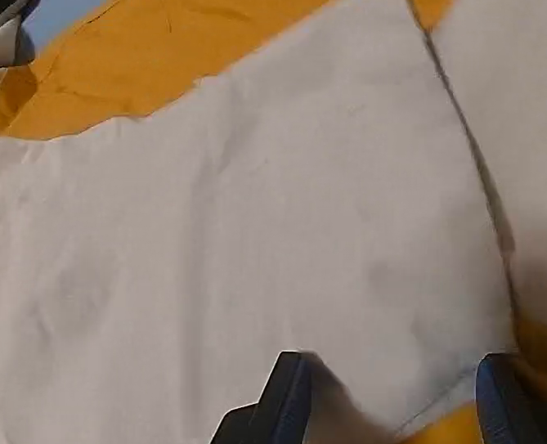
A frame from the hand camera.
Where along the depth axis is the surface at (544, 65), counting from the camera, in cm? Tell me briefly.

11.0cm or so.

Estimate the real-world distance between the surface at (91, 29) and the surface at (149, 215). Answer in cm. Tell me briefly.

Roughly 14.4cm.

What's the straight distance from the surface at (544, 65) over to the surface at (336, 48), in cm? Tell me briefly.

Around 7.3cm, point to point.

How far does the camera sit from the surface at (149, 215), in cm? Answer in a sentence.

It's 18.5cm away.

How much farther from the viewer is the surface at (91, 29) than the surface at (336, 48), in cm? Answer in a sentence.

The surface at (91, 29) is farther by 10.0cm.

